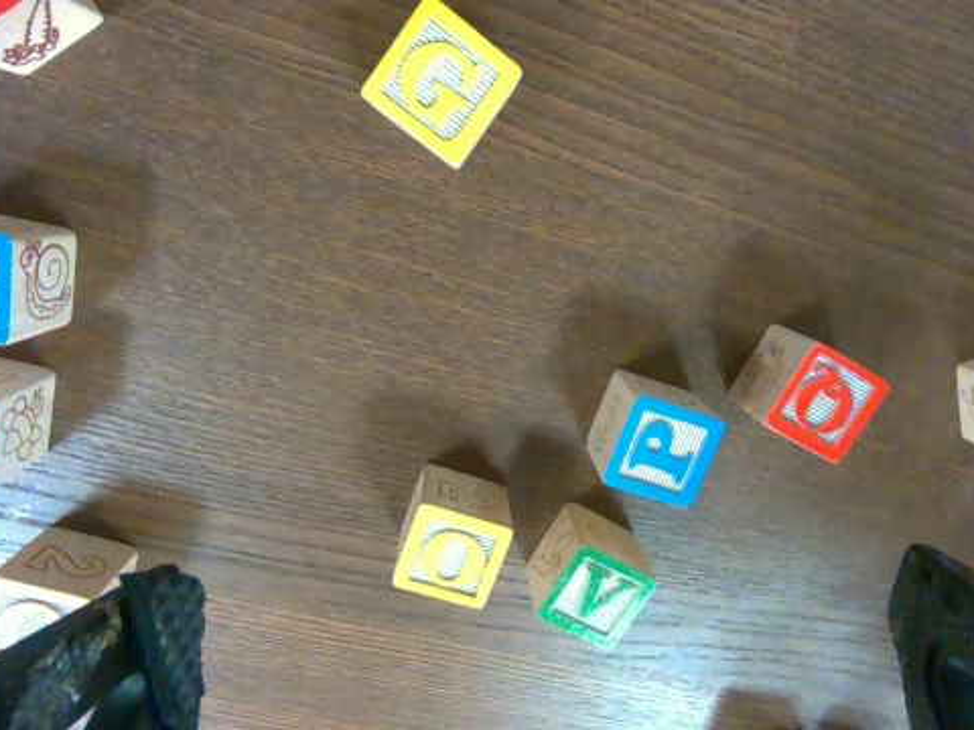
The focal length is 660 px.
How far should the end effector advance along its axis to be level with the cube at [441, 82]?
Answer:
approximately 4.4 inches
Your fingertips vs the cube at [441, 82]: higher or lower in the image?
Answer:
lower
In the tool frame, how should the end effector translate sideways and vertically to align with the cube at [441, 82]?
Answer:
left 0.8 inches and up 2.5 inches
